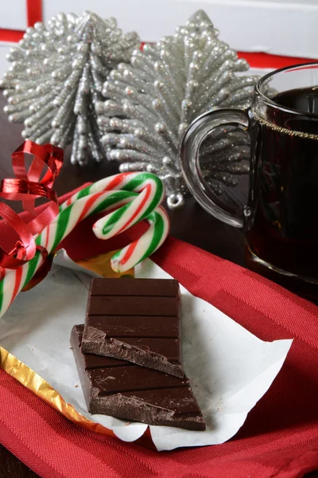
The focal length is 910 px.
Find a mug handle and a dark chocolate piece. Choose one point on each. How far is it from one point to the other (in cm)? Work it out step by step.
Mug handle: at (194, 164), depth ≈ 49.2 cm
Dark chocolate piece: at (136, 392), depth ≈ 40.2 cm
Difference across the image ≈ 11.2 cm
Depth difference = 49.2 - 40.2 = 9.0 cm
Total distance = √(difference across the image² + depth difference²) = √(11.2² + 9.0²) = 14.4 cm
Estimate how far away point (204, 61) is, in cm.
54.2
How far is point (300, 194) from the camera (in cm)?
44.7
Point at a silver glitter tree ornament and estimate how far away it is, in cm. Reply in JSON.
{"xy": [175, 104], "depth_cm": 53.9}
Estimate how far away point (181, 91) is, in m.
0.542
